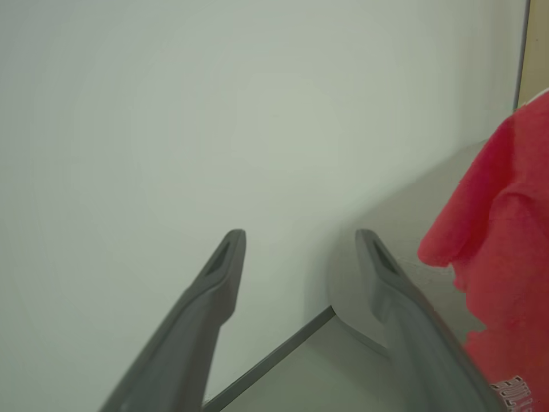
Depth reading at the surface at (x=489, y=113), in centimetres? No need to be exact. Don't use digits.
one hundred twenty-one centimetres
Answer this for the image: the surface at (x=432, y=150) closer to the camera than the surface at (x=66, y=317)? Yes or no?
no
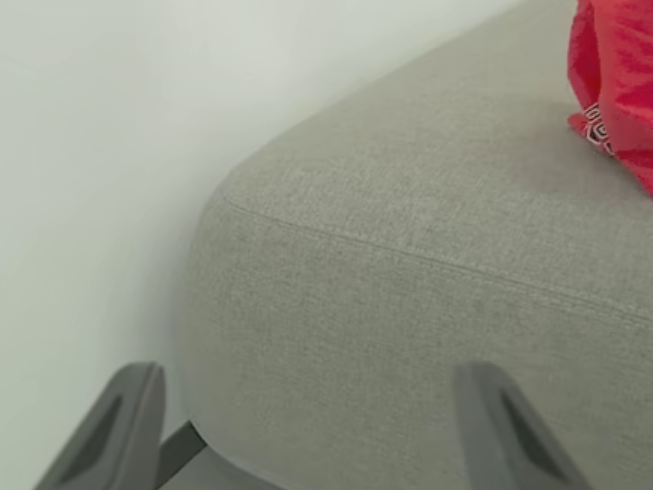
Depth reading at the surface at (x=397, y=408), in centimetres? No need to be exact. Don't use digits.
forty-five centimetres
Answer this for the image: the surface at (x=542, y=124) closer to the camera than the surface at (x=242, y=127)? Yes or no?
yes
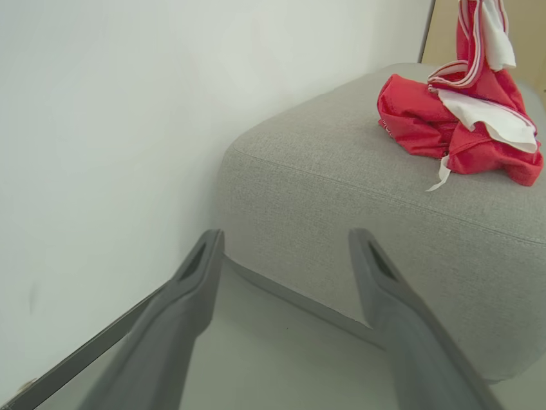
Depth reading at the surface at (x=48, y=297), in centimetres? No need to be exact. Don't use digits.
forty-six centimetres
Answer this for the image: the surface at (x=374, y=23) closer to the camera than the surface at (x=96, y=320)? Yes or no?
no
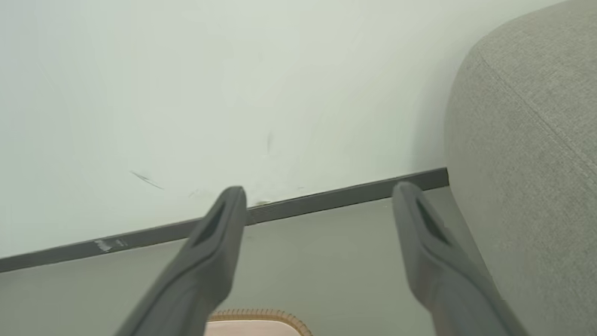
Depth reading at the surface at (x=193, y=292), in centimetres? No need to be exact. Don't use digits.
seven centimetres
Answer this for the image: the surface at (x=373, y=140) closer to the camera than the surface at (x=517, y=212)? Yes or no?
no
